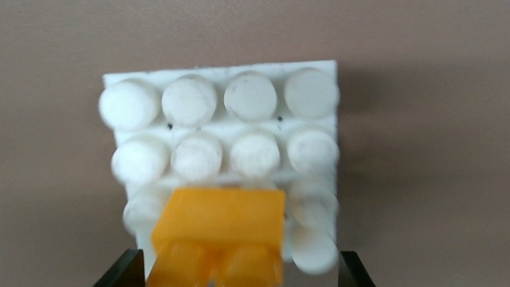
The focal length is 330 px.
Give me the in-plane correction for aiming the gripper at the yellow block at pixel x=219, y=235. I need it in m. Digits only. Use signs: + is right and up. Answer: [-0.010, 0.016]
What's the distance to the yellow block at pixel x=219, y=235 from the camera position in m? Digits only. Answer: 0.151
